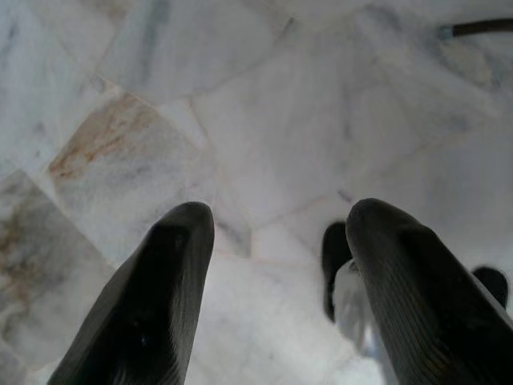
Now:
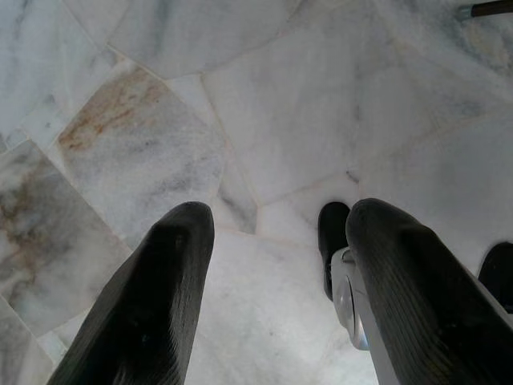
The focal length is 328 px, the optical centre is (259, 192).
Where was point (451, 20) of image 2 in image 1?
[434, 40]
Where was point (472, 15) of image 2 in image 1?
[453, 35]
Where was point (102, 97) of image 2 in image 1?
[91, 125]
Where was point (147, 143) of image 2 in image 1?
[138, 170]
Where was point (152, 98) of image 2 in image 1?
[142, 124]
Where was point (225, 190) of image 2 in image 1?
[218, 215]
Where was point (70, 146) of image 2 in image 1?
[61, 174]
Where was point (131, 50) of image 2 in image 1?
[119, 77]
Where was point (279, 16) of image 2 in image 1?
[265, 39]
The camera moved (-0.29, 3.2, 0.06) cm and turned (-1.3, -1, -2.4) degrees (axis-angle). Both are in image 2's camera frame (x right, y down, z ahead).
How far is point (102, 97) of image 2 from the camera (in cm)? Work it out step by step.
In image 1: (91, 125)
Lens distortion: small
With the camera's turn undone = (91, 125) rotated by (1.3, 1, 2.4) degrees = (100, 111)
Shift in y = 111 - 97 = 14 px
Pixels from centre = 111 - 192 = -81 px
Depth = (focal length * move down - pixels from centre * move ahead) / shift = (328 * 3.2 - (-81) * 0.06) / 14 = (1049.6 - (-4.86)) / 14 = 1054.46 / 14 = 75.3 cm
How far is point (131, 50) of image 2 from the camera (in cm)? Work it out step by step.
In image 1: (119, 77)
Lens distortion: small
With the camera's turn undone = (119, 77) rotated by (1.3, 1, 2.4) degrees = (130, 64)
Shift in y = 64 - 50 = 14 px
Pixels from centre = 64 - 192 = -128 px
Depth = (focal length * move down - pixels from centre * move ahead) / shift = (328 * 3.2 - (-128) * 0.06) / 14 = (1049.6 - (-7.68)) / 14 = 1057.28 / 14 = 75.5 cm
